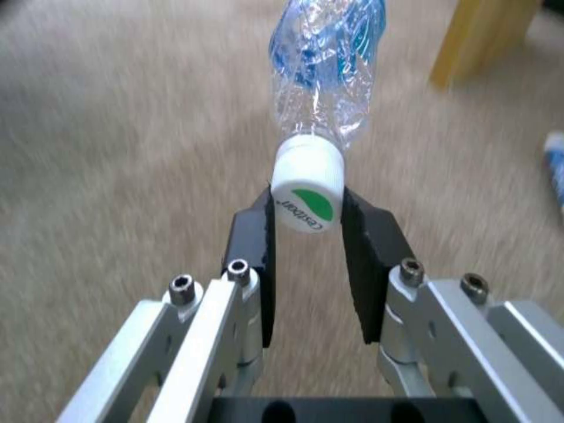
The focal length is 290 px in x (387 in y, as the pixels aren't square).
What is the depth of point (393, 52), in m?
0.431
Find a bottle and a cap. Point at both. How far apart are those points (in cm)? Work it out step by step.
Bottle: pixel (324, 42), depth ~ 13.0 cm
Cap: pixel (308, 177), depth ~ 11.3 cm
Difference across the image ~ 4.9 cm
Depth difference = 13.0 - 11.3 = 1.7 cm
Total distance = sqrt(difference across the image**2 + depth difference**2) = sqrt(4.9**2 + 1.7**2) = 5.2 cm
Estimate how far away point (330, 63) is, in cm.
12.9
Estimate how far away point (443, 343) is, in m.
0.063
